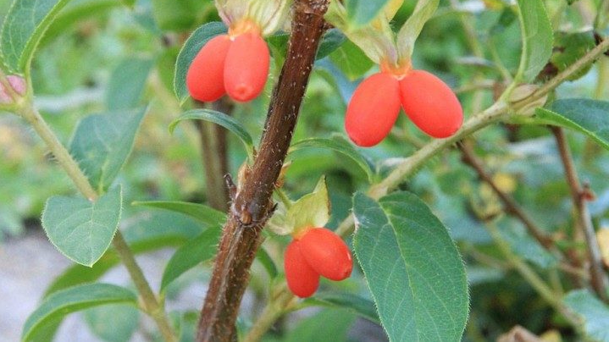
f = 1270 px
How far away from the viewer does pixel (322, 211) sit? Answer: Approximately 0.234 meters
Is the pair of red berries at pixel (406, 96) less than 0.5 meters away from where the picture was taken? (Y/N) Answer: Y
